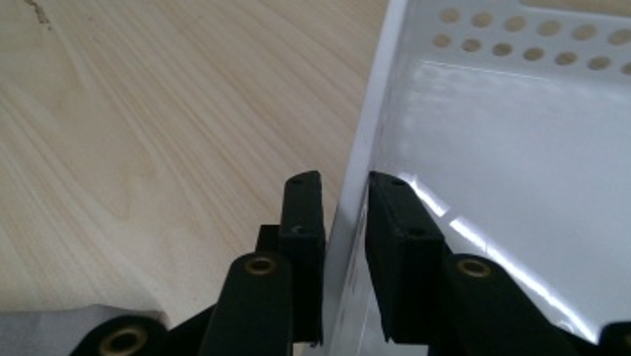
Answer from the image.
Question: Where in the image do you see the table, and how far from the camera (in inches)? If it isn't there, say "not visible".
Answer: (x=121, y=112), 8.1 inches

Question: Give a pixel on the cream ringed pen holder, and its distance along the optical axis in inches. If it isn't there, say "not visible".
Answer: not visible

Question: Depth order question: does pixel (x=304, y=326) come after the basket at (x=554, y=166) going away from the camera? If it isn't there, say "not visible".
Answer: no

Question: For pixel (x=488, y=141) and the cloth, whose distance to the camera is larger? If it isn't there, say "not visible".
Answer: pixel (x=488, y=141)

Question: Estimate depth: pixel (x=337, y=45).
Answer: 8.4 inches

